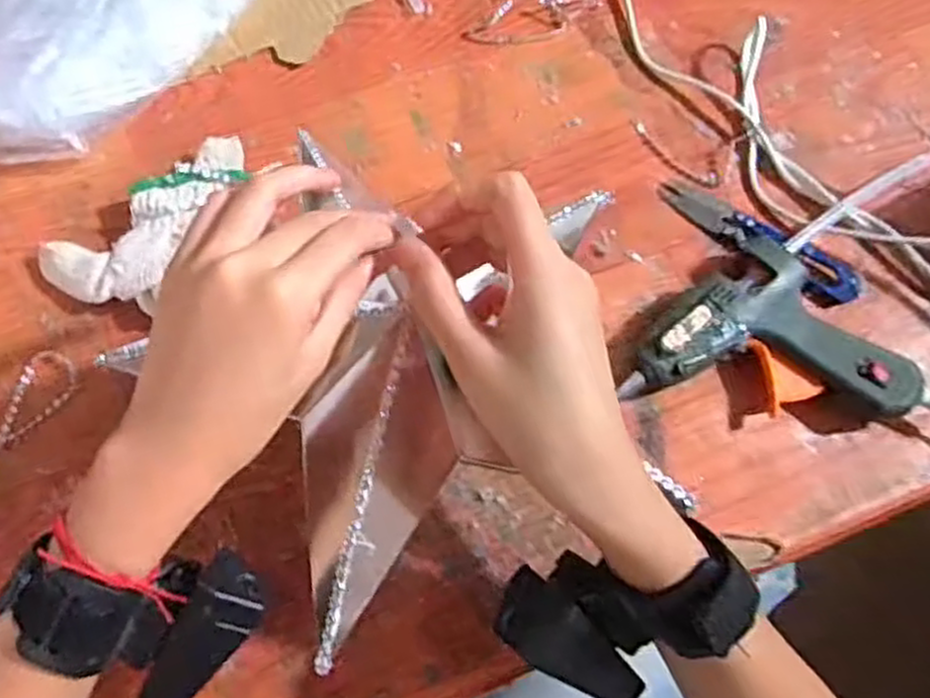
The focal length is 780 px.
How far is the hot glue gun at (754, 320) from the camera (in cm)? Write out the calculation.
Edge pixels: (636, 358), (926, 383)
Physical size ≈ 16.0 cm
Size in the image = sqrt((926 - 636)^2 + (383 - 358)^2) = 291 px
Distance from the camera = focal length * physical size / size in the image = 780 * 16.0 / 291 = 42.9 cm
